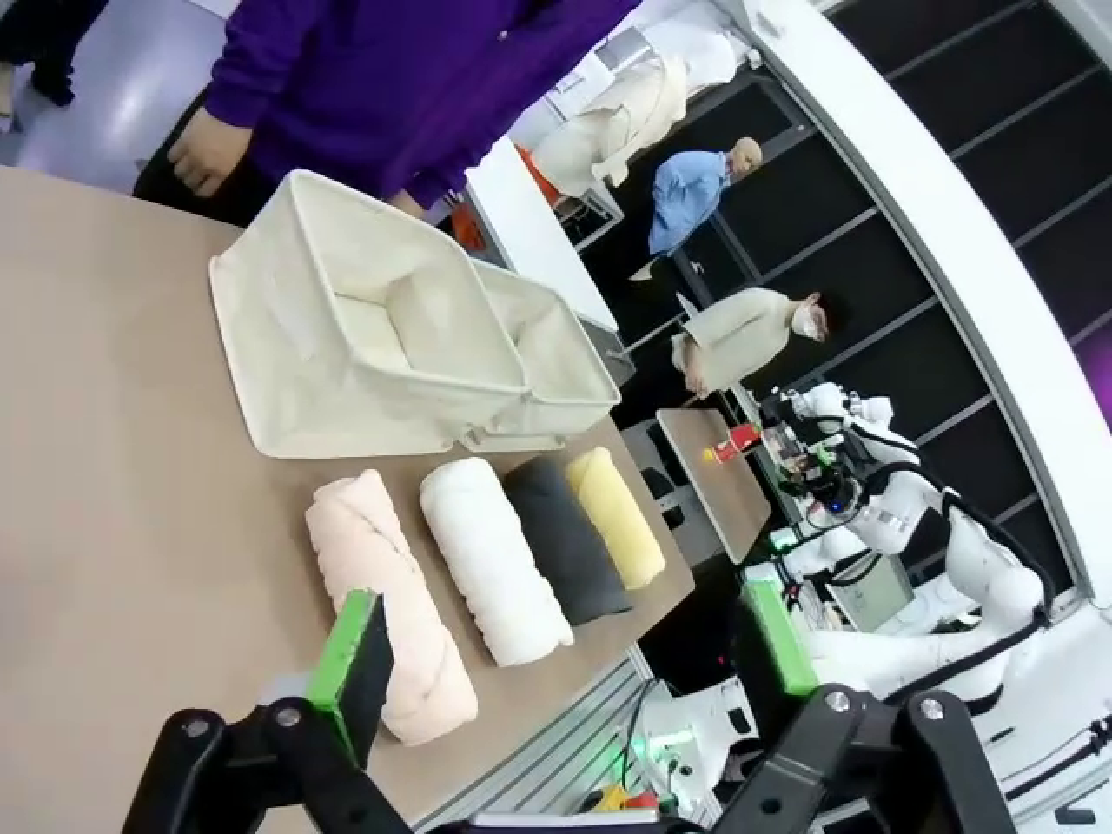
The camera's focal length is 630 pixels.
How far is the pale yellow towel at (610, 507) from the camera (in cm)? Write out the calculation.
Actual size ≈ 21.0 cm
Edges: (582, 455), (650, 580)
Size in pixels = sqrt((650 - 582)^2 + (580 - 455)^2) = 142 px
Distance from the camera = focal length * actual size / size in pixels = 630 * 21.0 / 142 = 93.2 cm
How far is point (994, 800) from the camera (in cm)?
6.5
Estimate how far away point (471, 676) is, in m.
0.56
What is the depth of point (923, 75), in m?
3.73
